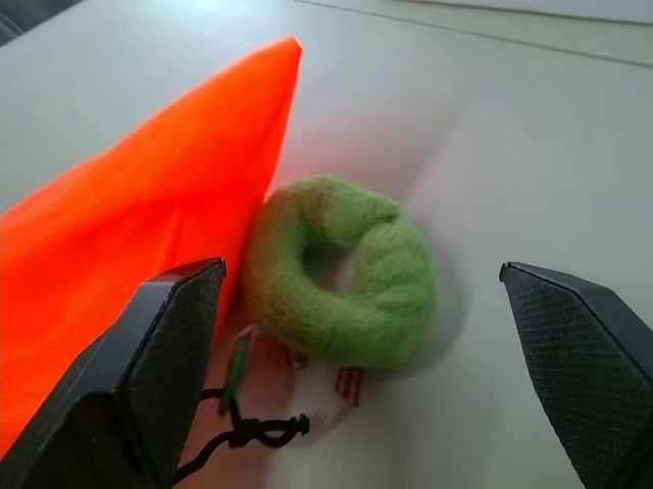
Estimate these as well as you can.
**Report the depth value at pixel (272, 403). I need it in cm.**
12.0 centimeters

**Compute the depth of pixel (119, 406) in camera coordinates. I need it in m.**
0.056 meters

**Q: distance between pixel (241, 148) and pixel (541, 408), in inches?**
4.6 inches

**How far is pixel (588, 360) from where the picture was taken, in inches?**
2.7 inches

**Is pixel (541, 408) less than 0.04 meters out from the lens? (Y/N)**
N

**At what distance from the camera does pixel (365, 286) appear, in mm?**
123 millimeters

